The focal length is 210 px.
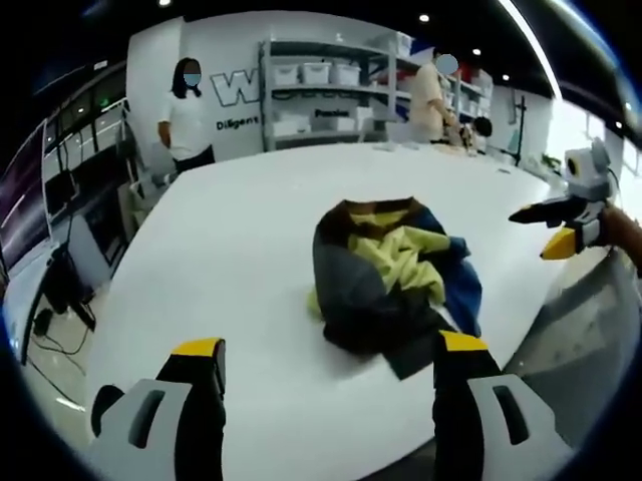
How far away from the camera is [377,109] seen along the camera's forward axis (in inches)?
108.08

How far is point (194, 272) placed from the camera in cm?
29.5

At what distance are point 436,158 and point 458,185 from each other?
1.422ft

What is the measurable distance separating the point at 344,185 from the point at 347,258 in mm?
394

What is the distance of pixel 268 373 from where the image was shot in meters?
0.176

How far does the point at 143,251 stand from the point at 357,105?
314.1cm

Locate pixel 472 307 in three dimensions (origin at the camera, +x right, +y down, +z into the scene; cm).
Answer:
(17.6, 8.0, 20.2)

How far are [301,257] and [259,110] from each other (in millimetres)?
2589

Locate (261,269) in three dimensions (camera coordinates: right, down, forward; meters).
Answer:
(-0.094, 0.042, 0.303)

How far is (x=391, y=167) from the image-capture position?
744 millimetres

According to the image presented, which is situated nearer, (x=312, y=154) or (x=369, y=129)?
(x=312, y=154)

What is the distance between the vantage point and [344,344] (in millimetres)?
205

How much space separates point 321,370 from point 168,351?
0.607 feet

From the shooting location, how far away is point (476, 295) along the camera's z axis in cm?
21.7

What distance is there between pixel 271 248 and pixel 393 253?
196 millimetres

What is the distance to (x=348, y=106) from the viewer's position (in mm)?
2590

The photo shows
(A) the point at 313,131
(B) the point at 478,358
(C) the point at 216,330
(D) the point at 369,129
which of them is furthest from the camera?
(A) the point at 313,131

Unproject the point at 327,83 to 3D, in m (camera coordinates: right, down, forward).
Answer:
(0.022, -1.651, 1.803)

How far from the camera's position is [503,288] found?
9.51 inches

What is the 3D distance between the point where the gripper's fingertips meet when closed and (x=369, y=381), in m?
0.104

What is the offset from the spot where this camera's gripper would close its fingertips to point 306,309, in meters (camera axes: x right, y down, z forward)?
(-0.020, 0.031, 0.120)

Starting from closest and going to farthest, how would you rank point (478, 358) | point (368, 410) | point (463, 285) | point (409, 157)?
point (478, 358) < point (368, 410) < point (463, 285) < point (409, 157)

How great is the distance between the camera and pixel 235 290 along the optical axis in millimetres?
267

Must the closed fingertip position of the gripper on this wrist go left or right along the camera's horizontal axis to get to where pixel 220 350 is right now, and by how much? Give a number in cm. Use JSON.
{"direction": "left", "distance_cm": 4.9}

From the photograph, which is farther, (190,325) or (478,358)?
(190,325)

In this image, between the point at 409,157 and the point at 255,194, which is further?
the point at 409,157

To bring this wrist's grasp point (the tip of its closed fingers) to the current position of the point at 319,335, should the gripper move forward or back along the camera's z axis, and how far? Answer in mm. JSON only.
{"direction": "forward", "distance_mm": 90}
